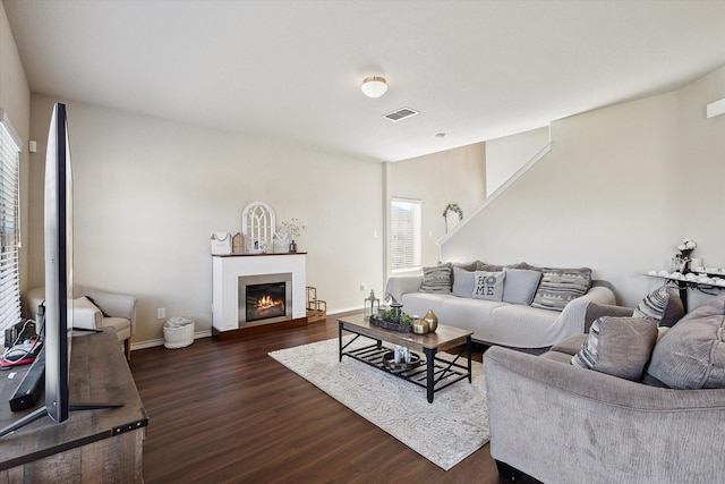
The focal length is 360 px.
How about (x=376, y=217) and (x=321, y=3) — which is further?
(x=376, y=217)

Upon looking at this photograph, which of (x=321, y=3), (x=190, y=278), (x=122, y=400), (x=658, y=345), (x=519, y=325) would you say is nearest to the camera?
(x=122, y=400)

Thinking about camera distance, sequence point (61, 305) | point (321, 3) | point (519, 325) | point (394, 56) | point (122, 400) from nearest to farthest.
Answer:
point (61, 305) → point (122, 400) → point (321, 3) → point (394, 56) → point (519, 325)

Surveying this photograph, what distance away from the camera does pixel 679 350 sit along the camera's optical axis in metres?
1.41

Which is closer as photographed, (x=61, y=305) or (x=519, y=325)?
(x=61, y=305)

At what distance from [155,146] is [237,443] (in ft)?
11.6

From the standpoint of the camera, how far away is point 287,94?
3477 mm

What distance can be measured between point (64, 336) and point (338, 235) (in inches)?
196

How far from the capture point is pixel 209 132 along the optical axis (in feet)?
15.1

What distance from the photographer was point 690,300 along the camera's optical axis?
3.31 m

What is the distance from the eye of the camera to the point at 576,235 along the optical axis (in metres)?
4.17

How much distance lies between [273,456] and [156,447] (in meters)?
0.73

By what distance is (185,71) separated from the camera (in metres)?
3.01

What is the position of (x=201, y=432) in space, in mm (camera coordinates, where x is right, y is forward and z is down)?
(-1049, 2322, 1237)

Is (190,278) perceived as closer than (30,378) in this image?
No

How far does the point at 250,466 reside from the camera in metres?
1.98

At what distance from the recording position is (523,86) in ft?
10.9

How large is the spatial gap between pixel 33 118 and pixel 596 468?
16.7 feet

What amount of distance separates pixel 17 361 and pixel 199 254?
3074 millimetres

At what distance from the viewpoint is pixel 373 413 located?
8.33 feet

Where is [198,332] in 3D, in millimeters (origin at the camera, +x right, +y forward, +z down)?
(-2079, 4539, 1151)

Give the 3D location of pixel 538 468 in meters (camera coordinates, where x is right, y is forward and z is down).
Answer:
(0.82, 1.67, 1.06)

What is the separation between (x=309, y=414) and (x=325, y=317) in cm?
300
